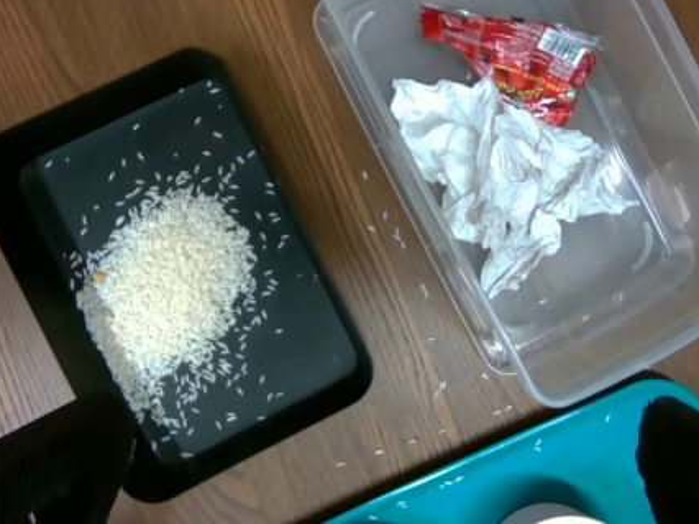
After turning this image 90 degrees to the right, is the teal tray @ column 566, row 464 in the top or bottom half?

Bottom

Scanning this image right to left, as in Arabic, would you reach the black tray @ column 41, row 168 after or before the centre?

After

